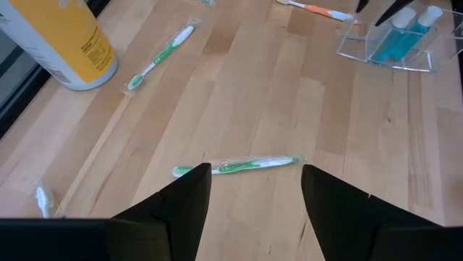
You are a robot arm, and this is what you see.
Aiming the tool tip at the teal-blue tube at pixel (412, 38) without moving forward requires 0.290 meters right and 0.071 meters up.
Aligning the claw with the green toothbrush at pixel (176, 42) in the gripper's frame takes 0.121 meters left and 0.065 meters up.
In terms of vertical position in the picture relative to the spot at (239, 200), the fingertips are further up.
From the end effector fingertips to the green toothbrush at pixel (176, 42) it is 0.404 meters.
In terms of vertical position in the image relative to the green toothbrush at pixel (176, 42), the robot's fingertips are further down.
